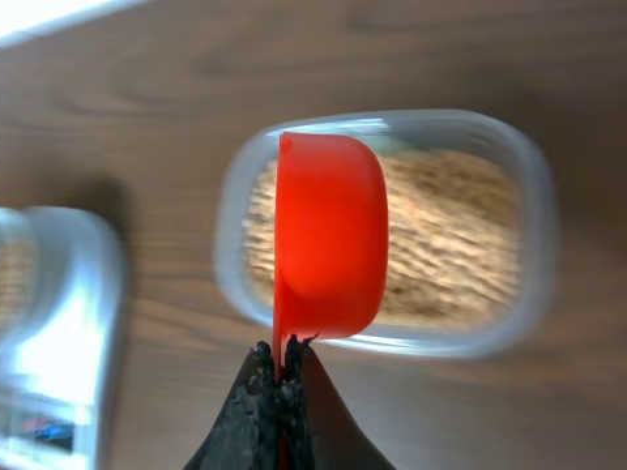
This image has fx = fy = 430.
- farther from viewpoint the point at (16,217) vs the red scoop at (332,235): the point at (16,217)
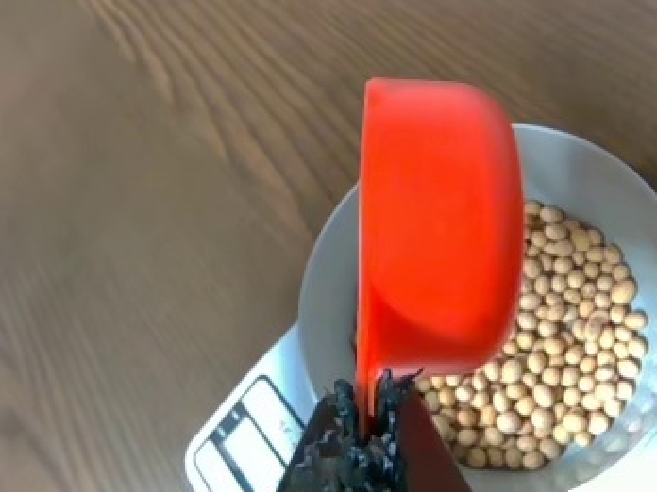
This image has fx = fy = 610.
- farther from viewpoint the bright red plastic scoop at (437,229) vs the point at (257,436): the point at (257,436)
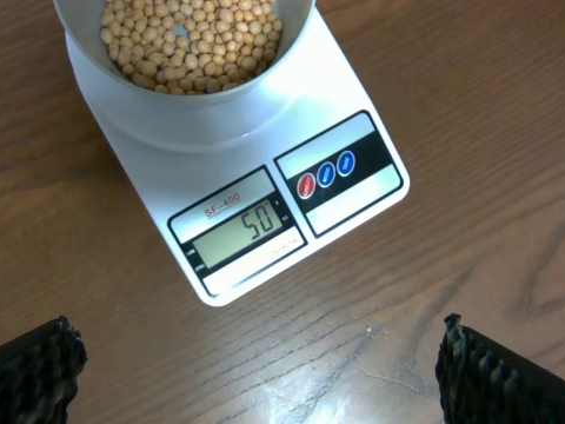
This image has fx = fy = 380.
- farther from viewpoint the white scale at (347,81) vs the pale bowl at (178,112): the white scale
